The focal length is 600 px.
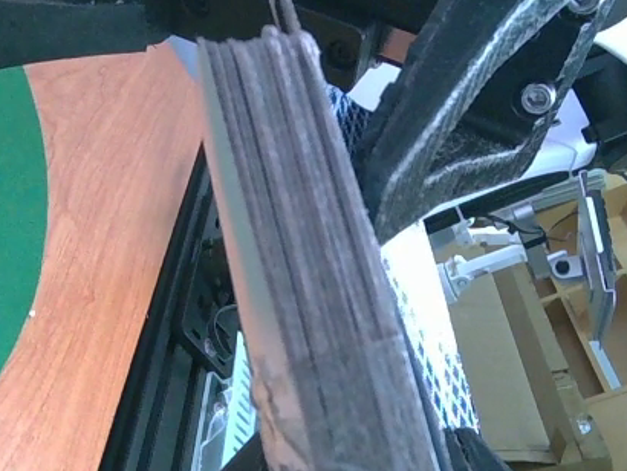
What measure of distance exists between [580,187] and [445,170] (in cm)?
78.7

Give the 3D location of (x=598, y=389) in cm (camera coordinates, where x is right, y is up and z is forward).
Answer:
(175.3, -94.5, 353.5)

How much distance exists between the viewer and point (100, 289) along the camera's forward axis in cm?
40.8

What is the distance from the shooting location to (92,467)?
13.32 inches

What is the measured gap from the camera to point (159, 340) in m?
0.440

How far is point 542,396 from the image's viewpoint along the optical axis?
129.91 inches

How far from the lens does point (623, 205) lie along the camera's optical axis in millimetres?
3966

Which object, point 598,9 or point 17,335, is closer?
point 598,9

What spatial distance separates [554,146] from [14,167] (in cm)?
37.4

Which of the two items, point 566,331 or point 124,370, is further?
point 566,331

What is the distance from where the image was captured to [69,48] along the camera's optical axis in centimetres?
12.8

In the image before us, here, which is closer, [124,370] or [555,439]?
[124,370]

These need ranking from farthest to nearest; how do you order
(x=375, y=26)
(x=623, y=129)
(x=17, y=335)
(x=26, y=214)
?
(x=623, y=129), (x=26, y=214), (x=17, y=335), (x=375, y=26)

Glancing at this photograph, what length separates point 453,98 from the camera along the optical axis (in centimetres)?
7.8

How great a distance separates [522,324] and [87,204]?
3615mm

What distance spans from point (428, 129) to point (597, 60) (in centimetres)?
44.6

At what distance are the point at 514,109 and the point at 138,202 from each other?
1.362 feet

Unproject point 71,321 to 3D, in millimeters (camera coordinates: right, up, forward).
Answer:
(-146, -52, 370)

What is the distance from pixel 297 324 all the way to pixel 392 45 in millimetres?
110

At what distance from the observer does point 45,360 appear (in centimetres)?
33.9

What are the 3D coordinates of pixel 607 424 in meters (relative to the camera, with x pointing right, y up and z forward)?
(1.589, -1.020, 3.094)

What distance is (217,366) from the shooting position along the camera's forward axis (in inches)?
18.92

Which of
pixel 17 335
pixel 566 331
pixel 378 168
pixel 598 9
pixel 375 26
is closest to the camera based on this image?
pixel 378 168
